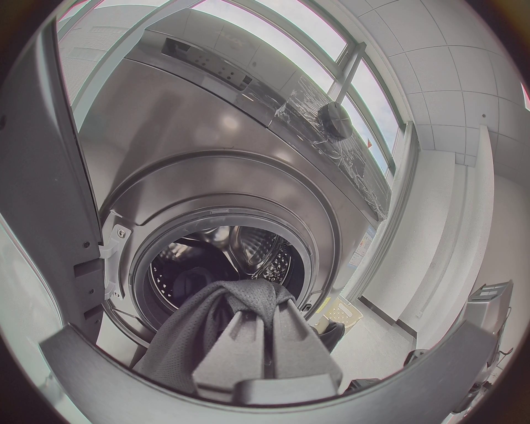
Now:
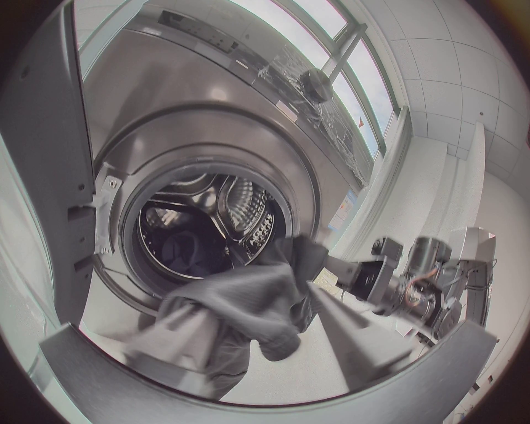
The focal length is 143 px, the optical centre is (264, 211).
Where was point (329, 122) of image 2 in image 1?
[349, 161]
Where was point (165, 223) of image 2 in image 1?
[176, 254]
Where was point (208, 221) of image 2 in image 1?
[220, 255]
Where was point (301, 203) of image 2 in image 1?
[320, 246]
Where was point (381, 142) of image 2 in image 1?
[390, 161]
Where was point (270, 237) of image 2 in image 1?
[287, 276]
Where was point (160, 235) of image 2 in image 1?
[171, 268]
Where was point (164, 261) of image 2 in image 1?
[175, 298]
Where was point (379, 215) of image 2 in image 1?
[394, 236]
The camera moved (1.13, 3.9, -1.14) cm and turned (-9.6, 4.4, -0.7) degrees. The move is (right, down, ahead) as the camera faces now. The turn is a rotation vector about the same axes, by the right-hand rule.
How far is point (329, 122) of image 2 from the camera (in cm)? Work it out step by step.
Match in image 1: (349, 161)
Lens distortion: too large to triangulate
Depth ≈ 20.8 cm
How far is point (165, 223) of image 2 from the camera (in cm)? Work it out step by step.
Match in image 1: (176, 254)
Lens distortion: too large to triangulate
Depth ≈ 44.4 cm
